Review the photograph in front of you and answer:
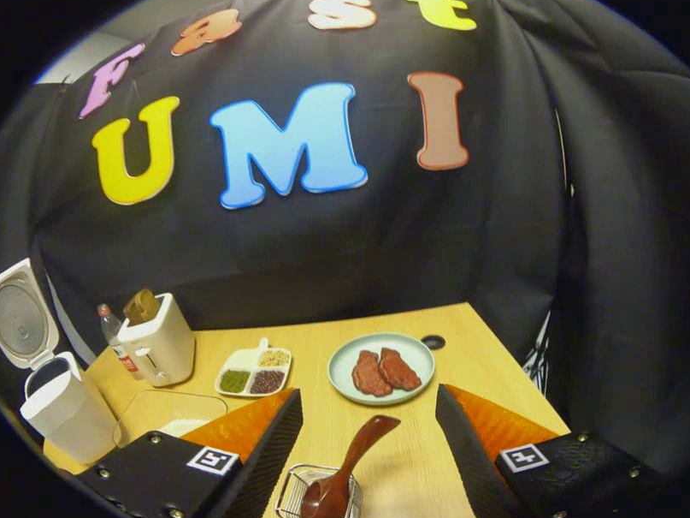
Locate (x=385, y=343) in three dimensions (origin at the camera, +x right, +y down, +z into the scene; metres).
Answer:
(0.080, 0.194, 0.529)

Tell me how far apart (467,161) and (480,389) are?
575 millimetres

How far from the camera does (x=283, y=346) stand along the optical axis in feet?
1.991

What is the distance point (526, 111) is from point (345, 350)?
2.732 feet

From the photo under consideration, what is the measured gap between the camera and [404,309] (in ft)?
2.280

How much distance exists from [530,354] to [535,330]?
125 mm

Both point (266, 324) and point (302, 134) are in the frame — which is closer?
point (302, 134)

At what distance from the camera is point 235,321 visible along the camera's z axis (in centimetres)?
69.0

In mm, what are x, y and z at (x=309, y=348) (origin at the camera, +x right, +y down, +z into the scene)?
(-82, 225, 585)

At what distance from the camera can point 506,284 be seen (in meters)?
0.669

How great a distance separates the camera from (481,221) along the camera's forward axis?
24.88 inches

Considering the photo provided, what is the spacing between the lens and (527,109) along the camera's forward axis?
0.522 m

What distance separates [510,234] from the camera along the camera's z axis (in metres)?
0.628

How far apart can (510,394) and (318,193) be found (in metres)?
0.590

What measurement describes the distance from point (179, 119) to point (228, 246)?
41.3 cm

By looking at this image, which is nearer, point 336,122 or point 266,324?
point 336,122

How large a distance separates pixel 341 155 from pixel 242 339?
565 mm

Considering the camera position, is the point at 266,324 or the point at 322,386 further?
the point at 266,324

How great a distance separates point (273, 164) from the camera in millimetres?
578

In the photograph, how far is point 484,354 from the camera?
0.444 m

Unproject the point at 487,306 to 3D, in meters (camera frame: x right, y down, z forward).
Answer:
(0.403, 0.151, 0.693)
